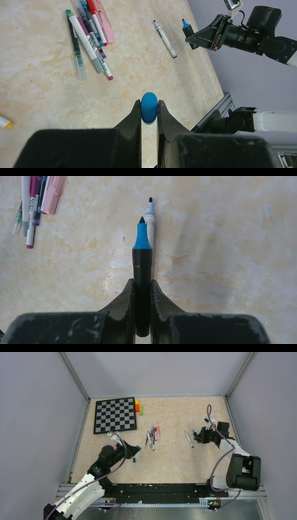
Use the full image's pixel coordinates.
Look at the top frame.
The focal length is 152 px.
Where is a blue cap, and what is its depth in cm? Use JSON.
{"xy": [149, 108], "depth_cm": 12.6}
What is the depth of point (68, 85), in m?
0.260
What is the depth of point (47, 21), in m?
0.264
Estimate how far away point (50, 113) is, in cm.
23.1
